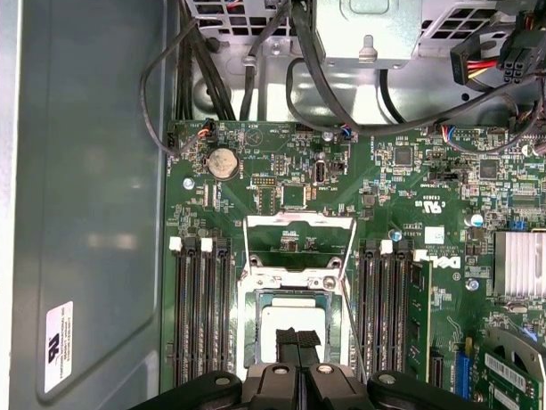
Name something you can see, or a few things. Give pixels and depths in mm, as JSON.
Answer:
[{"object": "finned heatsink", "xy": [525, 264], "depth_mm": 226}, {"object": "case wall", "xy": [87, 212], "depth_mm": 152}, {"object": "cpu cover", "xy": [322, 220], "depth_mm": 240}]

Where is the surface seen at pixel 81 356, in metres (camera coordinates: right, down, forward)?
(-0.082, 0.065, 0.149)

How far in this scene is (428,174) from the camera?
9.41 inches

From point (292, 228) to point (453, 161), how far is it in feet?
0.39

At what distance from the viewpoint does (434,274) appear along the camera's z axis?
0.781ft

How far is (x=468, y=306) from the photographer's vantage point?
236 millimetres

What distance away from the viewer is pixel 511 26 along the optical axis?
22.3 cm

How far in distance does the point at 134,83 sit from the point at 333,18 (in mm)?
112

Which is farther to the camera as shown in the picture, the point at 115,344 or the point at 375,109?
the point at 375,109

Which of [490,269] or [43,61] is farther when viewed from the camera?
[490,269]

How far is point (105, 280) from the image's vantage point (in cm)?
16.9

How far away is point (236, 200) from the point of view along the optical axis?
242 millimetres

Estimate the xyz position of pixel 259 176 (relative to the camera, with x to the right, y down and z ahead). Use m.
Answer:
(-0.009, -0.020, 0.242)

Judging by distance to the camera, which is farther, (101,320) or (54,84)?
(101,320)

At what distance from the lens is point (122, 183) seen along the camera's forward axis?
185 mm

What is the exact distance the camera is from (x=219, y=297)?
0.24 m

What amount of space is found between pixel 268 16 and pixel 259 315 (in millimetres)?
195

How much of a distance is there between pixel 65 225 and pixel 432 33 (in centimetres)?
24.9
